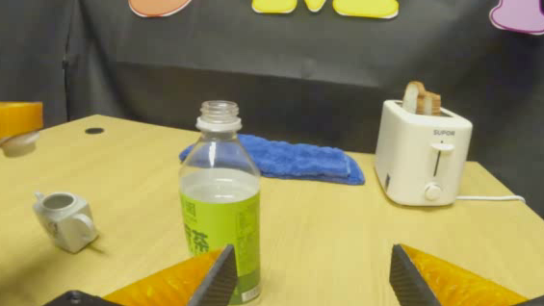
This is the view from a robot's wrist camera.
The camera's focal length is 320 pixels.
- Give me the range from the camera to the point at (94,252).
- 31.9cm
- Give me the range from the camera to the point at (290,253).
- 37.2cm
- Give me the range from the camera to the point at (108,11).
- 88.7cm
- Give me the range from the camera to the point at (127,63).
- 90.7cm
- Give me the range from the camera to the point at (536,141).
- 51.0cm
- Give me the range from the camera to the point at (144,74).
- 88.8cm
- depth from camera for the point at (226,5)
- 73.4cm
